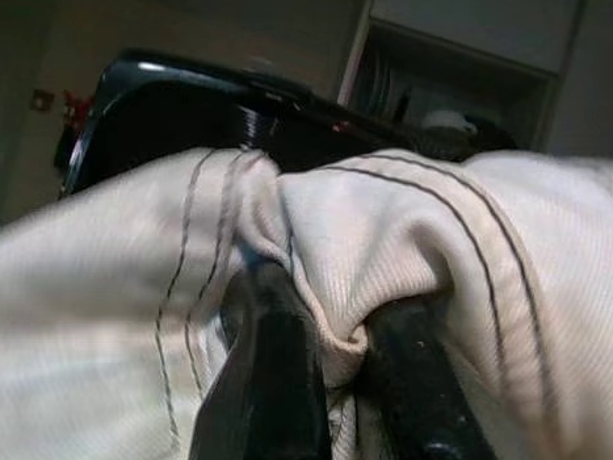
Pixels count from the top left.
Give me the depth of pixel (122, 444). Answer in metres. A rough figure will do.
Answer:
0.09
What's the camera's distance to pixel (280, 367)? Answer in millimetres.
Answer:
66
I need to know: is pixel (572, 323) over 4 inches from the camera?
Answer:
No.
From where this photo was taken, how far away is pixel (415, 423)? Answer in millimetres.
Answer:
62
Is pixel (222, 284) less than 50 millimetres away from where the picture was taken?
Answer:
No.
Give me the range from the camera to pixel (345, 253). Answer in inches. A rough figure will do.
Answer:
3
